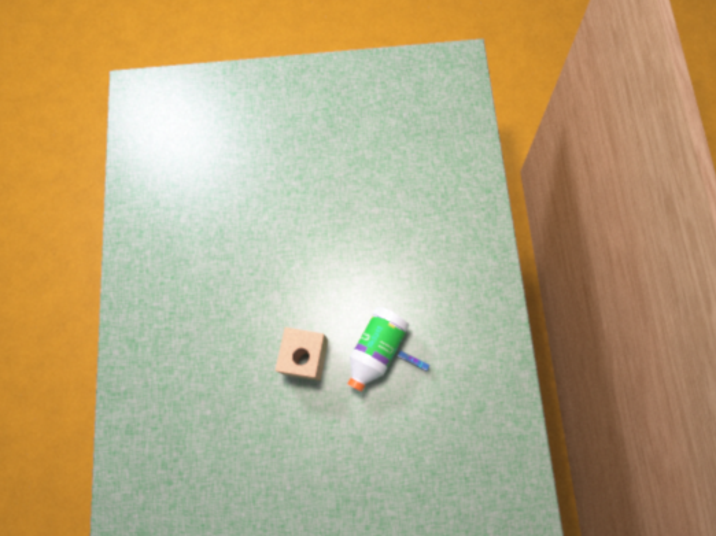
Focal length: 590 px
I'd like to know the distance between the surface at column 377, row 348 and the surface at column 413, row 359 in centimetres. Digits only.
8

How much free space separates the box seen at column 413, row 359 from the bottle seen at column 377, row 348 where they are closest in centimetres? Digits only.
1

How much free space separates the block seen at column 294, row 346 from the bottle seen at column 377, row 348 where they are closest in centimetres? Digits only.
5

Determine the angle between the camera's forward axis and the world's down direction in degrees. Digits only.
17

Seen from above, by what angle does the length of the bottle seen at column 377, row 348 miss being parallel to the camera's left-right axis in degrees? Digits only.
61

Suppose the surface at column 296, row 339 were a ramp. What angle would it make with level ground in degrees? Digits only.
0

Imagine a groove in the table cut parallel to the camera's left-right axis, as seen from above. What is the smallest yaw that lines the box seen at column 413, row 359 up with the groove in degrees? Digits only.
28

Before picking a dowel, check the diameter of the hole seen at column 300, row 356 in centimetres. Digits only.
3

